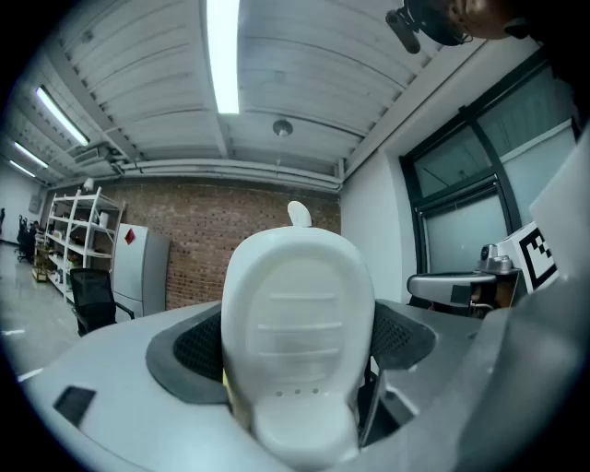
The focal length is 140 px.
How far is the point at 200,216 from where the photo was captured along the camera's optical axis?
5.703ft

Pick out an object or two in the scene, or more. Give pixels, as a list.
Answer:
- soap dish [295, 333]

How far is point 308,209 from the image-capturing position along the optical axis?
2.15 metres

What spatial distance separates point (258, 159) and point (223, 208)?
933 mm

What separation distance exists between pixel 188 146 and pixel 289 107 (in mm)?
1588

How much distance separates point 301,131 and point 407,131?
1.20 meters

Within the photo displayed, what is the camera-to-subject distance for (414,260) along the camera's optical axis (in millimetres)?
1079

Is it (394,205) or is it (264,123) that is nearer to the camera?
(394,205)

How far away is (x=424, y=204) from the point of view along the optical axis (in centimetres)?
107.3

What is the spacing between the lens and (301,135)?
1528 mm

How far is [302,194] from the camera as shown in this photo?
2.18 meters

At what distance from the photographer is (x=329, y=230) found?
7.102 ft

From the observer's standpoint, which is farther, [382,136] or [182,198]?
[182,198]

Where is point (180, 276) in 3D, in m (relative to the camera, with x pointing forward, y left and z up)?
(1.526, 1.584, -0.570)

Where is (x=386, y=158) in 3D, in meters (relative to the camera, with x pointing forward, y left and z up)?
(1.285, -1.010, 0.858)

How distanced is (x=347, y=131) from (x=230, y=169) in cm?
156.6

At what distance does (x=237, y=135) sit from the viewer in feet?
4.93

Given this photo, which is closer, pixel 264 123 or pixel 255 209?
pixel 264 123
